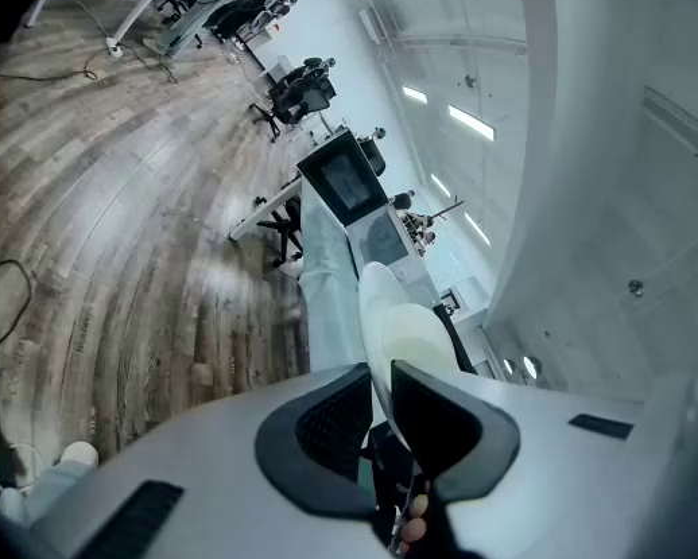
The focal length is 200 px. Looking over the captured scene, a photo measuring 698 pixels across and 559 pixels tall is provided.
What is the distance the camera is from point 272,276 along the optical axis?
156.5 cm

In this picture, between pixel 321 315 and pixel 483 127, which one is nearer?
pixel 321 315

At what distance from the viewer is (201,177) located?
1229mm

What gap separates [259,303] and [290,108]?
2.793 m

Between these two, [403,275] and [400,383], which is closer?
[400,383]

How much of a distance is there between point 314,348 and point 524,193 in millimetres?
2166

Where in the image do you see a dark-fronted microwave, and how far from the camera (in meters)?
(342, 179), 0.774 meters

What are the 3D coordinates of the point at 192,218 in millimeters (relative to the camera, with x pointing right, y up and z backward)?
(-959, 349, -1069)

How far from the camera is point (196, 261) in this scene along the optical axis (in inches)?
39.66

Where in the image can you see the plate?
(388, 323)

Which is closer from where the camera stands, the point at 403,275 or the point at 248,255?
the point at 403,275

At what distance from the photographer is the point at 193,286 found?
0.940 m

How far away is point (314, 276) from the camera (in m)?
0.633

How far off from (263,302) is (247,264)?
28.6 centimetres

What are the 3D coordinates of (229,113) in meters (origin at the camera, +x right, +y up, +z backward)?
(-1.460, 1.886, -1.817)

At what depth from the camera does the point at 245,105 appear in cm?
225.8

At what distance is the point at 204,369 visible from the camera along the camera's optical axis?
2.641 ft

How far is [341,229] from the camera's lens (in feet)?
3.047

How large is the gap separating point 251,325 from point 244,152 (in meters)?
1.828
